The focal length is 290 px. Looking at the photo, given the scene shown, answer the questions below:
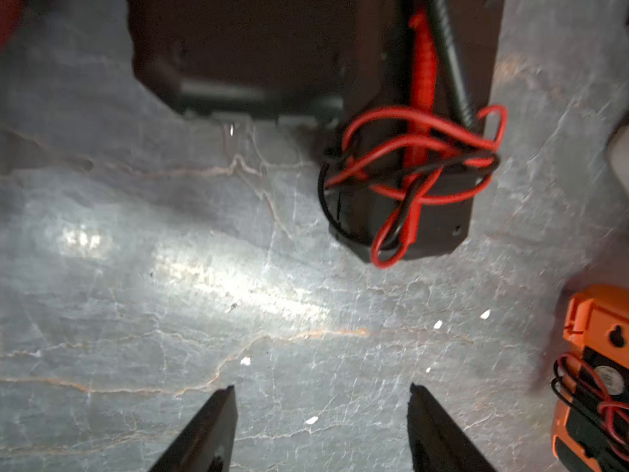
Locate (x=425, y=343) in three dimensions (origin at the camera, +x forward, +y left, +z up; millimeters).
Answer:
(223, -86, -78)

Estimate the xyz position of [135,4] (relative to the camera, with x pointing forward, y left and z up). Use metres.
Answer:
(0.068, 0.041, 0.050)

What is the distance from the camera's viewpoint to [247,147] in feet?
0.427

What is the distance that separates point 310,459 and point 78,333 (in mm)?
188

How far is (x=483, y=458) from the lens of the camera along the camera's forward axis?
0.213 feet

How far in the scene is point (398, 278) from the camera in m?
0.189

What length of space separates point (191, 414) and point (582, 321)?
0.295 meters

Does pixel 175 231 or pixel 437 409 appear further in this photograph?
pixel 175 231

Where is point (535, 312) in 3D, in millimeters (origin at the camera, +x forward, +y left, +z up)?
(258, -200, -65)

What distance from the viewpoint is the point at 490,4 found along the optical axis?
0.357ft

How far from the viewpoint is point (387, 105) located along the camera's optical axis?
102 millimetres

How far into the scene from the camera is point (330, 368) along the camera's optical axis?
0.200 m

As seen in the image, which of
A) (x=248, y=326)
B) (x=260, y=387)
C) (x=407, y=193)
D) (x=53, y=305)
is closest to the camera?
(x=407, y=193)

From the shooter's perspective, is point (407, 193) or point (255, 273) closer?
point (407, 193)

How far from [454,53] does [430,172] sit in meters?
0.035

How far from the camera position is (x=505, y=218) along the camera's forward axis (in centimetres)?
20.1

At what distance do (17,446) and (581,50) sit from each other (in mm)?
366

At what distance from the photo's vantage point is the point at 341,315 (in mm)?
184

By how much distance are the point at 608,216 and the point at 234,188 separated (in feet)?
0.999

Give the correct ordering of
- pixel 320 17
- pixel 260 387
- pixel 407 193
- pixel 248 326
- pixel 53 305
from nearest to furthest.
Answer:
pixel 320 17, pixel 407 193, pixel 53 305, pixel 248 326, pixel 260 387

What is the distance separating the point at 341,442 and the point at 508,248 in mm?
194

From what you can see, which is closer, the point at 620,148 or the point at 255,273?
the point at 255,273

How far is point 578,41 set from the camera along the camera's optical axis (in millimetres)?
165
